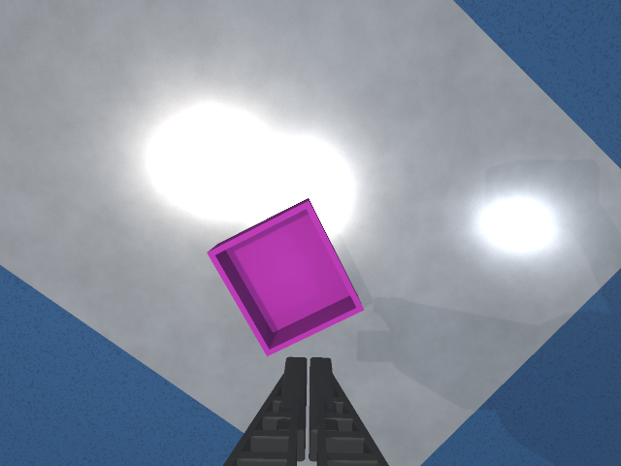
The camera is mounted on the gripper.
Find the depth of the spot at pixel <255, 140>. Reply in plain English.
Judging by eye, the spot at pixel <255, 140> is 25.2 centimeters from the camera.
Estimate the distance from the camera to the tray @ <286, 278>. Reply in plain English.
Judging by eye, the tray @ <286, 278> is 26.9 centimeters from the camera.
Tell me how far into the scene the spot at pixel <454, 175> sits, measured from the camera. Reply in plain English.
The camera depth at the spot at pixel <454, 175> is 26.0 centimeters.
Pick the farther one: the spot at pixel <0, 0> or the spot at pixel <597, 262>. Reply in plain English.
Comparing how far the spot at pixel <0, 0> and the spot at pixel <597, 262> are from the camera, the farther is the spot at pixel <597, 262>.
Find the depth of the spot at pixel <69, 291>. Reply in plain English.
The camera is separated from the spot at pixel <69, 291> by 27.1 centimeters.
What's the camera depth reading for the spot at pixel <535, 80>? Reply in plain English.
The distance between the lens and the spot at pixel <535, 80> is 25.0 centimeters.
